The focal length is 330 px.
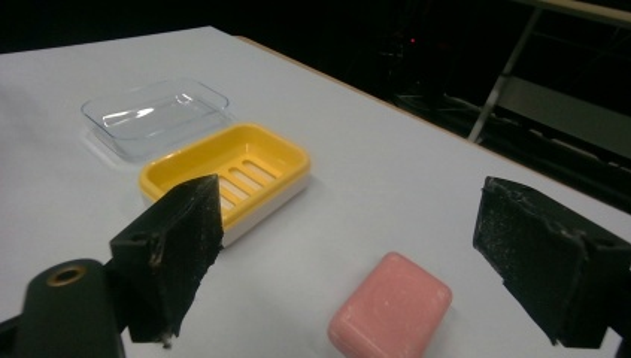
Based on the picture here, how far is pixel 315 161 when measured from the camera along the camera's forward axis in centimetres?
35.5

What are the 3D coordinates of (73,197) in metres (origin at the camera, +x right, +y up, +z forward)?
(-0.203, -0.016, 0.271)

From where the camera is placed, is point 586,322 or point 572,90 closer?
point 586,322

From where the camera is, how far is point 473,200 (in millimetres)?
341

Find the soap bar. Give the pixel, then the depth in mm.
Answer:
(391, 306), 201 mm

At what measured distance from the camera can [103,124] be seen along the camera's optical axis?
0.353 m

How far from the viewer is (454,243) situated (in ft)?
0.952

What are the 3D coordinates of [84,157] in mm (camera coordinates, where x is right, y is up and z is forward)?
(-222, 21, 310)

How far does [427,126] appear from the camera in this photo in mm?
454

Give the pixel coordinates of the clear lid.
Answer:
(152, 115)

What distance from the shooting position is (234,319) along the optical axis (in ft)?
0.692

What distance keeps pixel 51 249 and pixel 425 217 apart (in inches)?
12.09

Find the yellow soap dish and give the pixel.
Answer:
(224,173)

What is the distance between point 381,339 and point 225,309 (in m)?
0.102

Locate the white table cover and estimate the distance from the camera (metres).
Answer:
(388, 185), 0.340 metres

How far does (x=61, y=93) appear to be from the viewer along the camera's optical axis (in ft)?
1.284

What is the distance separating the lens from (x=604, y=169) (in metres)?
1.723

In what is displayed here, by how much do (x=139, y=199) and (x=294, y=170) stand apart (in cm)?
13.6

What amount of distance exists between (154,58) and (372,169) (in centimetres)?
39.2

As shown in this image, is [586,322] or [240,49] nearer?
[586,322]

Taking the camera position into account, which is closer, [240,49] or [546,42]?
[240,49]
